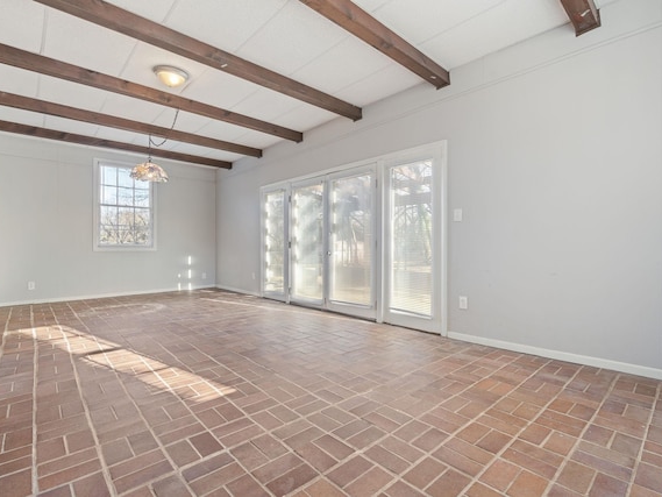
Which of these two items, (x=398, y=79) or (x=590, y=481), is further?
(x=398, y=79)

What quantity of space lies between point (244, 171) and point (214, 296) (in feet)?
8.15

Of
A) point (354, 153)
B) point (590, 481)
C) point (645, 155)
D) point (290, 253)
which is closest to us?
point (590, 481)

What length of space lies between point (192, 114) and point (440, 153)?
3319 millimetres

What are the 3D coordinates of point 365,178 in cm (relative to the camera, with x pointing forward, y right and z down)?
(454, 46, -91)

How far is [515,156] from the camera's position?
10.2 feet

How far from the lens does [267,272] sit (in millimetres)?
6439

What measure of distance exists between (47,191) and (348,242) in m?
5.11

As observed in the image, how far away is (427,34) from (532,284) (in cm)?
233

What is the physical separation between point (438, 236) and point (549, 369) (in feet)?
5.15

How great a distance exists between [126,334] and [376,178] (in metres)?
3.32

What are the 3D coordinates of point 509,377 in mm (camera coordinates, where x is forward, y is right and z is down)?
(2485, 1285, 930)

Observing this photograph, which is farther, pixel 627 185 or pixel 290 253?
pixel 290 253

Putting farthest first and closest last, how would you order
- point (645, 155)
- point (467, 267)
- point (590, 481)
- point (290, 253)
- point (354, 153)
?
point (290, 253)
point (354, 153)
point (467, 267)
point (645, 155)
point (590, 481)

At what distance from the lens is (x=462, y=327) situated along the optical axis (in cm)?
350

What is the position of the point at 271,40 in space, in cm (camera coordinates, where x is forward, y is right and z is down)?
(302, -51, -179)

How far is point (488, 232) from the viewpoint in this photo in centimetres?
330

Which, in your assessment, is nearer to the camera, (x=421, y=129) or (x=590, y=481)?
(x=590, y=481)

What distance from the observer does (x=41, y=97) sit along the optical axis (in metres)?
4.22

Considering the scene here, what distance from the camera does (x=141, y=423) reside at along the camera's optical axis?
6.20ft

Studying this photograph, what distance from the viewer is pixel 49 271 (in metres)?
5.92

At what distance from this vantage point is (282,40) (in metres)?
3.02

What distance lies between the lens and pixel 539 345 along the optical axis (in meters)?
2.97
